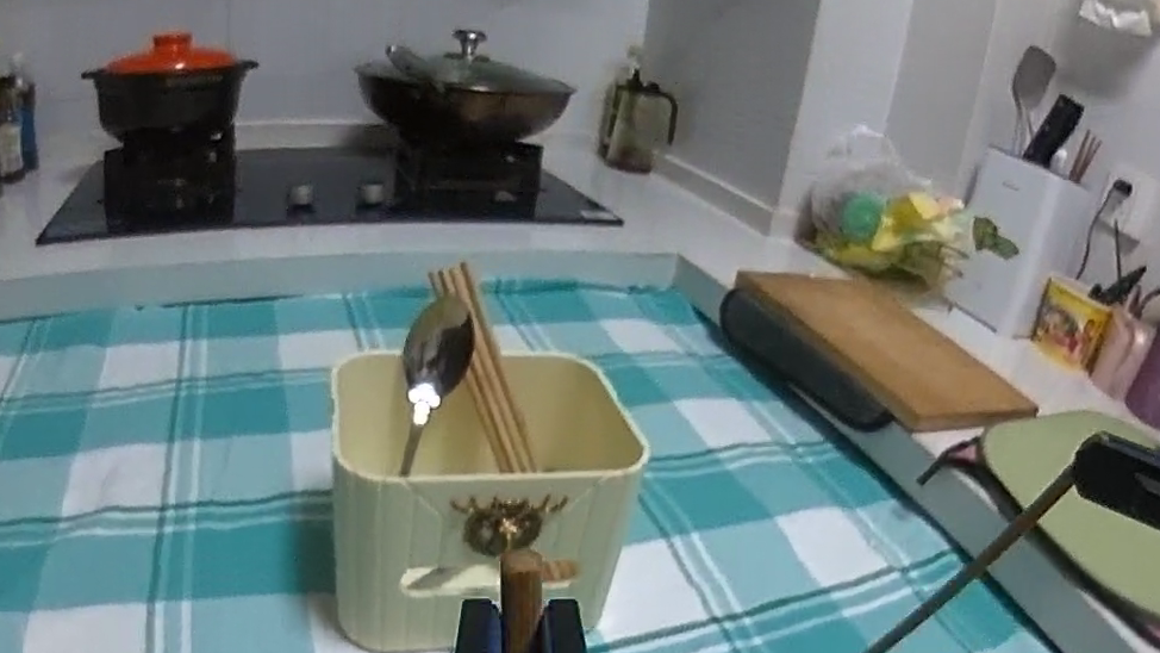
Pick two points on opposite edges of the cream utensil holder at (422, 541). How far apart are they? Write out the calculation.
Real span: about 15.0 cm
Edges: (333, 502), (634, 497)
Span in the image = sqrt((634 - 333)^2 + (502 - 497)^2) = 301 px
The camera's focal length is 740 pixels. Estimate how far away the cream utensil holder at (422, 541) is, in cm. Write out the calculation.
Distance = focal length * real span / span in the image = 740 * 15.0 / 301 = 36.9 cm
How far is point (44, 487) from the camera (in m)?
0.459
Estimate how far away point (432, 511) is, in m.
0.344
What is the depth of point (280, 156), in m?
1.089
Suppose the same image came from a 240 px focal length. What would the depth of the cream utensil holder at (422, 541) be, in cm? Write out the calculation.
Distance = focal length * real span / span in the image = 240 * 15.0 / 301 = 12.0 cm
